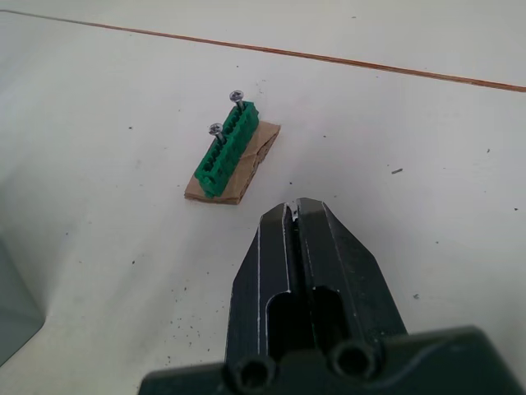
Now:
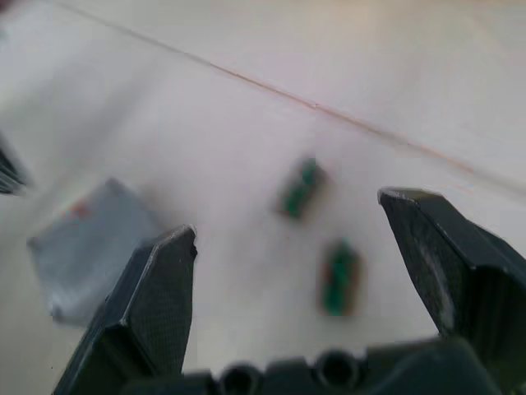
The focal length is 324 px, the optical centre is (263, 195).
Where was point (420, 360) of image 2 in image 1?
on the gripper
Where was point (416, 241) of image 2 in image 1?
on the gripper
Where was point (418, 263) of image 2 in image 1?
on the gripper
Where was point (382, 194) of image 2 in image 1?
on the gripper
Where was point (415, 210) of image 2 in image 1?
on the gripper
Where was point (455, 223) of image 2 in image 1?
on the gripper
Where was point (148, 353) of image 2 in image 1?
on the gripper
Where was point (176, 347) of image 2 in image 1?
on the gripper
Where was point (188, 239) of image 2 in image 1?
on the gripper
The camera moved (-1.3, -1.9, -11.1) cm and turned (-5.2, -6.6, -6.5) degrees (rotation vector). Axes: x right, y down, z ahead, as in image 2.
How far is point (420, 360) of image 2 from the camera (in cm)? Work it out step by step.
Match in image 1: it moves with the camera, so can't triangulate
Depth by eye ~ 5.0 cm
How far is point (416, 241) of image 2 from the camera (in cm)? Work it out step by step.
Match in image 1: it moves with the camera, so can't triangulate
Depth by eye ~ 8.0 cm
